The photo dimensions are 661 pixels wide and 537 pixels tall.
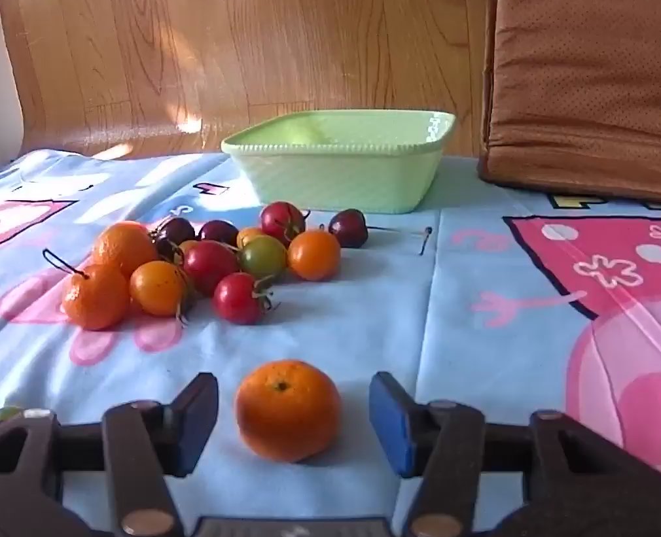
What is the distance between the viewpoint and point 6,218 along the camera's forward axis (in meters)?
0.423

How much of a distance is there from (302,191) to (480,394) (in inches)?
8.71

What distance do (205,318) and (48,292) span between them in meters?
0.124

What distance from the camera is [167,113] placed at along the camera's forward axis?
23.95 inches

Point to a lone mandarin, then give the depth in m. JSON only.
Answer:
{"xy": [288, 409], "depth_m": 0.137}

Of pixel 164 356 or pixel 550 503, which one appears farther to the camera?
pixel 164 356

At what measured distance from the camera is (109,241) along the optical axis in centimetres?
26.3

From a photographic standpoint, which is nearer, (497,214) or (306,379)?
(306,379)

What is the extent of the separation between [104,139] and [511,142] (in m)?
0.542

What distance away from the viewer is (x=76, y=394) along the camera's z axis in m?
0.199

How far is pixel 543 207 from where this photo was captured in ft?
1.158

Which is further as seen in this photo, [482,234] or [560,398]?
[482,234]

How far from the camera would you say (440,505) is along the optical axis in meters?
0.062

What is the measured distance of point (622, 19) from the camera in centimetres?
39.5

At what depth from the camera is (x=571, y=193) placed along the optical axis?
0.370 m

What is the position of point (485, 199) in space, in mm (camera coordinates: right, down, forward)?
(123, -54, 369)

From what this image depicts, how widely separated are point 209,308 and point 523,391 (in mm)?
163

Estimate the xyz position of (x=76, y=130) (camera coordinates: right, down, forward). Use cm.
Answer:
(-38.5, -21.3, 65.2)
